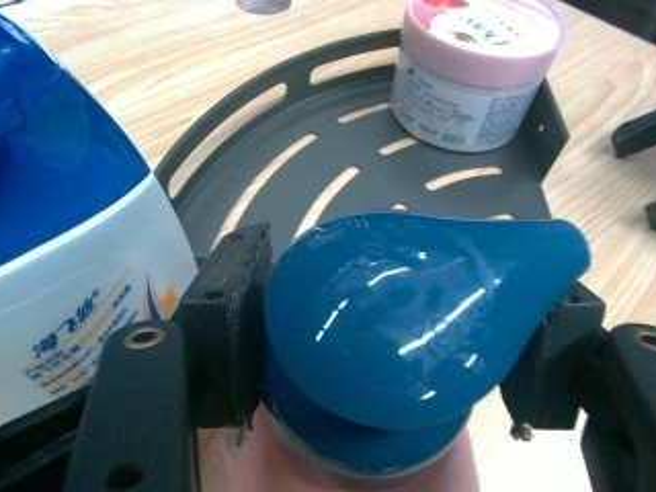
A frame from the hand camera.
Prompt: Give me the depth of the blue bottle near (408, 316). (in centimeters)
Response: 6.3 cm

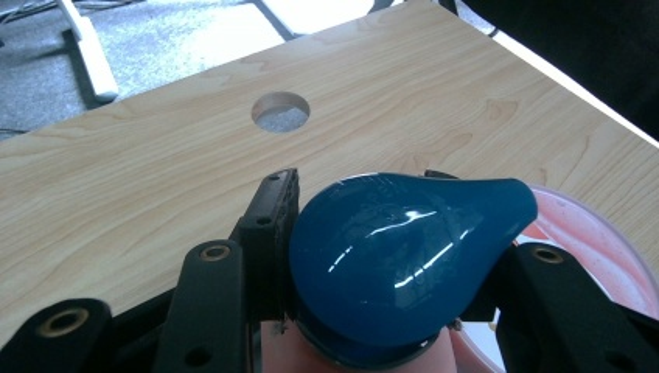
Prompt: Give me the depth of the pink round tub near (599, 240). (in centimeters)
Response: 15.1 cm

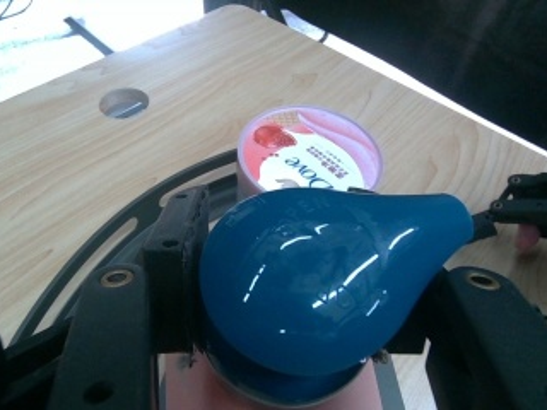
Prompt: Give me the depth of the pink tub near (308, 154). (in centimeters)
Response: 24.5 cm

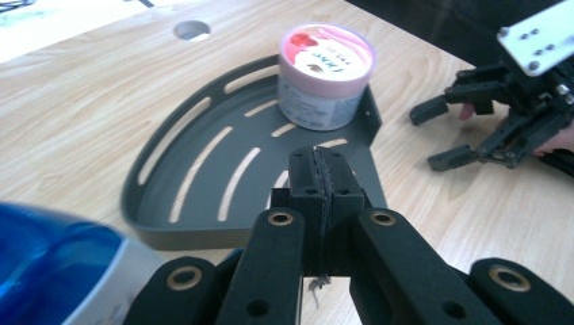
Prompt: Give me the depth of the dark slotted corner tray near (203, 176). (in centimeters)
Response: 27.5 cm

